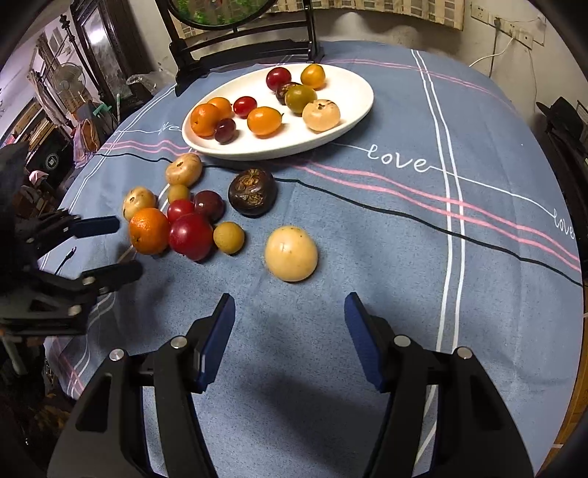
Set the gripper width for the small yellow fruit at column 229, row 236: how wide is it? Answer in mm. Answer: 27
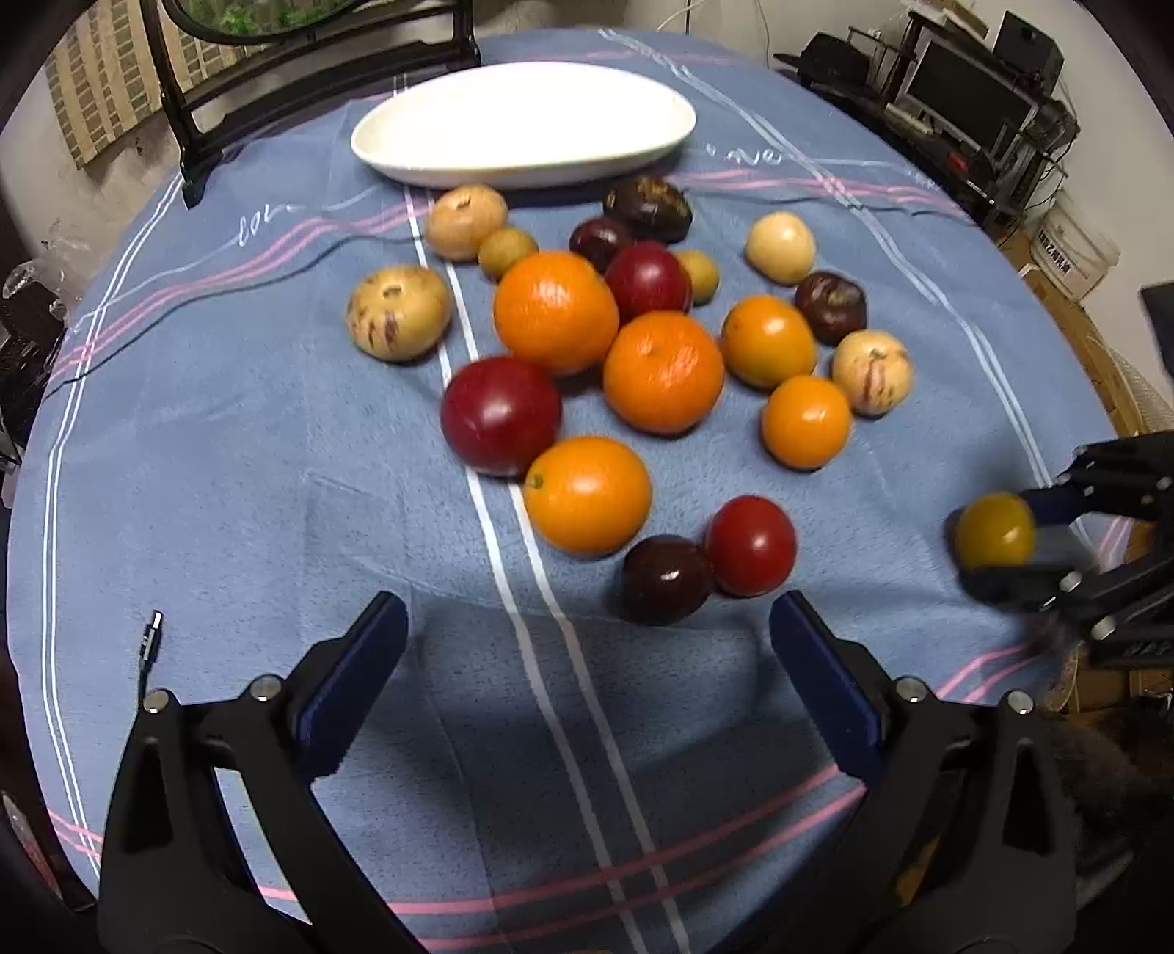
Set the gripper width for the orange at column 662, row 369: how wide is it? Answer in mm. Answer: 42
